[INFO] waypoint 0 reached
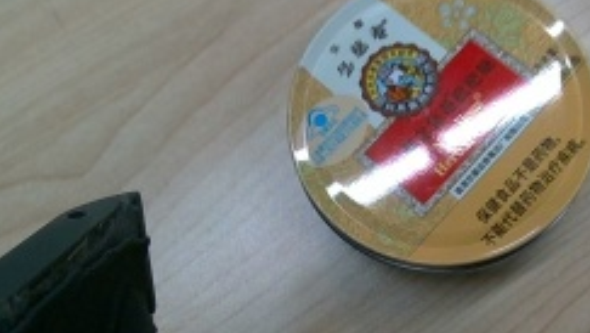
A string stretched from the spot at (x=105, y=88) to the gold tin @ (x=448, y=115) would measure 10.5 cm.
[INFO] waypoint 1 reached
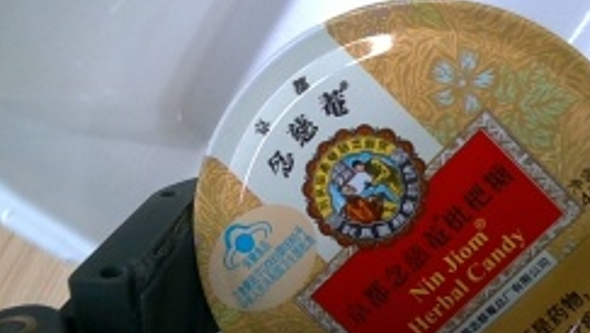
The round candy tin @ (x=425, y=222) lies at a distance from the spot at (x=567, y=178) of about 2.0 cm.
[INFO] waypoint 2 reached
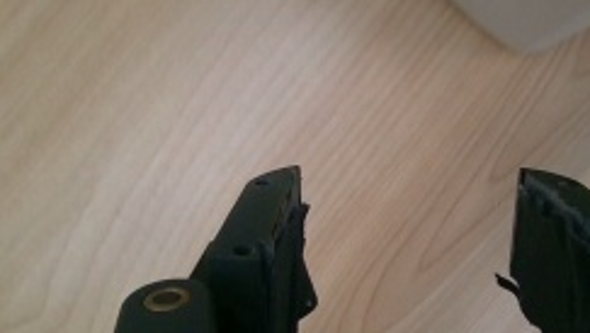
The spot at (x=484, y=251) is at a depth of 22.1 cm.
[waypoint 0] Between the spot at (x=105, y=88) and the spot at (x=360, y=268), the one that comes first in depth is the spot at (x=360, y=268).
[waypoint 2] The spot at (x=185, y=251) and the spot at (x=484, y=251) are 13.0 cm apart.
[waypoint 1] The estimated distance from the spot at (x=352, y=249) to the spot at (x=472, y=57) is 3.1 cm.
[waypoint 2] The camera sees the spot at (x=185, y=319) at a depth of 7.0 cm.
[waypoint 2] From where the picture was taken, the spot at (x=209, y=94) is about 23.4 cm away.
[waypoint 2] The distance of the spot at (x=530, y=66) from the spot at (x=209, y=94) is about 14.0 cm.
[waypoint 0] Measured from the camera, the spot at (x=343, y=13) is 12.9 cm away.
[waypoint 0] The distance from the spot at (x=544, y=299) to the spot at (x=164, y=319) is 9.9 cm.
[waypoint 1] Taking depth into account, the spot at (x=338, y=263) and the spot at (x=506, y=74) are 3.5 cm apart.
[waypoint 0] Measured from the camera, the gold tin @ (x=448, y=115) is 11.6 cm away.
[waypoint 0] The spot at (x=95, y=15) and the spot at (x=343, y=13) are 8.8 cm apart.
